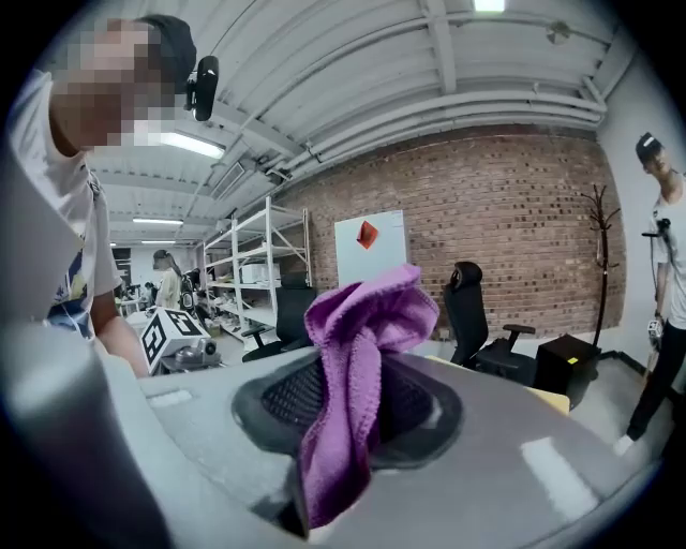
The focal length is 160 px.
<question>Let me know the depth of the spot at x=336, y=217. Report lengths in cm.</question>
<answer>191.0 cm</answer>
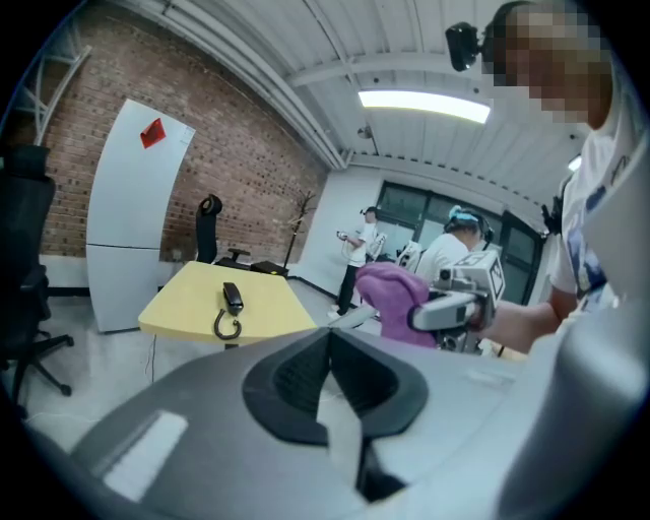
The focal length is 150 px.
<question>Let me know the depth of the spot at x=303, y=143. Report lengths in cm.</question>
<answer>216.2 cm</answer>
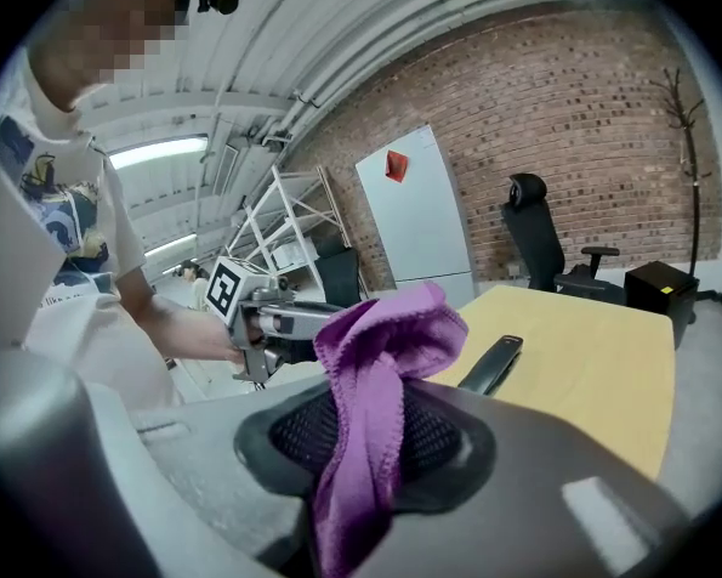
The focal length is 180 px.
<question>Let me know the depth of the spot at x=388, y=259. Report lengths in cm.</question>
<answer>121.3 cm</answer>
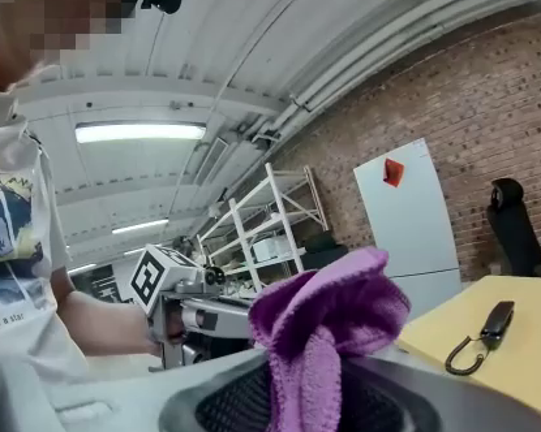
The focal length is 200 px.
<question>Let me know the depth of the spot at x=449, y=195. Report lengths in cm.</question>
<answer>124.2 cm</answer>
